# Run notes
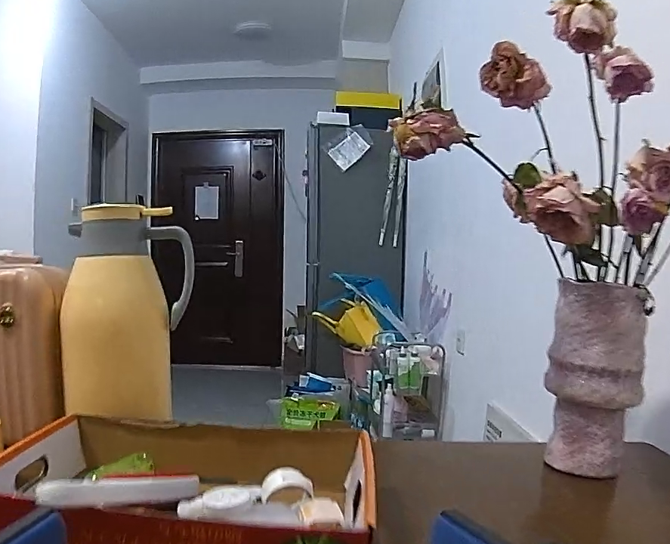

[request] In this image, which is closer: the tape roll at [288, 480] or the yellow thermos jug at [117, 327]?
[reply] tape roll
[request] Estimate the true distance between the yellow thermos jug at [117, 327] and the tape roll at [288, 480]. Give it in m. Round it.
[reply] 0.3
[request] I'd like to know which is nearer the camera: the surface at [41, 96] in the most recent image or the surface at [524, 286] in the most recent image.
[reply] surface at [524, 286] in the most recent image
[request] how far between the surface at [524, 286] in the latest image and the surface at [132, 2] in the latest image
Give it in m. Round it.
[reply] 3.2
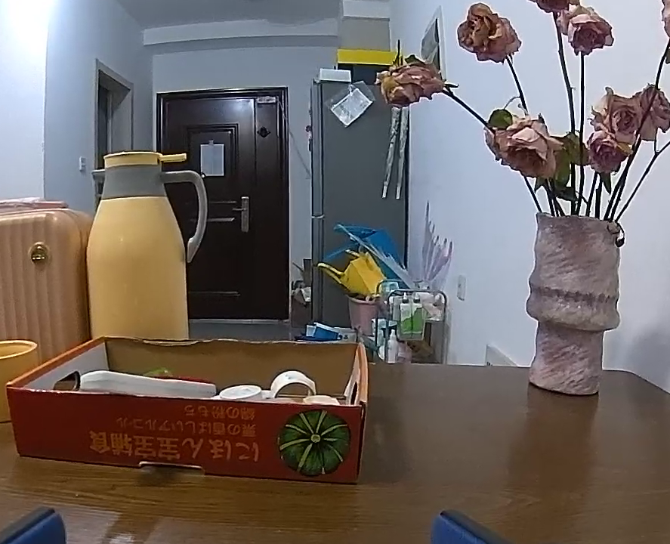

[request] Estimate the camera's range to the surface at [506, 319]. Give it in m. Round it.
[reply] 1.6
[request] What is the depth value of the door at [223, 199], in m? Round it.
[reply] 4.8
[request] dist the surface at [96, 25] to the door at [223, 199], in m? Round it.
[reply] 1.9
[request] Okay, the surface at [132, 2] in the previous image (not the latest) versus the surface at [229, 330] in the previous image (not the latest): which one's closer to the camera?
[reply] surface at [132, 2] in the previous image (not the latest)
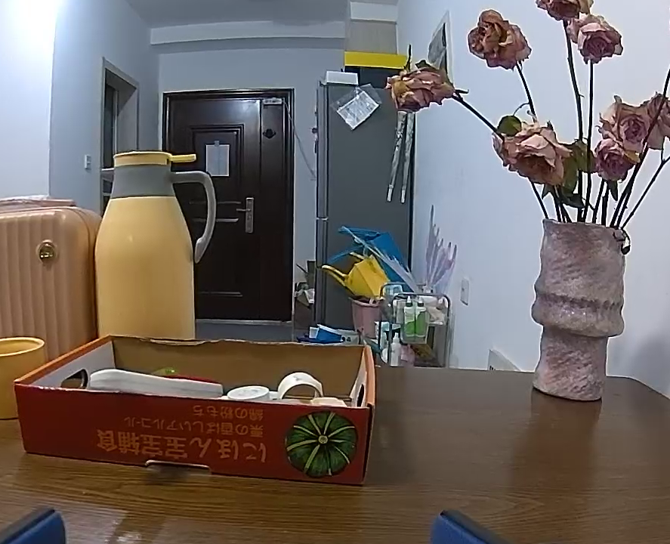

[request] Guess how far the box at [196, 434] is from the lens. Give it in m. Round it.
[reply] 0.4
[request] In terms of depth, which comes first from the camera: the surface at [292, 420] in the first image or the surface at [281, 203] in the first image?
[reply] surface at [292, 420] in the first image
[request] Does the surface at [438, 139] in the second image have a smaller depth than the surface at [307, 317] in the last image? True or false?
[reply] True.
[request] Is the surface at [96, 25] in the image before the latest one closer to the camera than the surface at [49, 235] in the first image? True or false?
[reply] False.
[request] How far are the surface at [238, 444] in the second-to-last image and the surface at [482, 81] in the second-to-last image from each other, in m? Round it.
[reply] 1.7
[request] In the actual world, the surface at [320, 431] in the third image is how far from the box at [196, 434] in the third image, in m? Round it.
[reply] 0.1
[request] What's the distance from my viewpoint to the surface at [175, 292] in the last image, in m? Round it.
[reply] 0.7
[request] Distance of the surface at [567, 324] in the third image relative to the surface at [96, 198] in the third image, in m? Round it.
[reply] 3.4
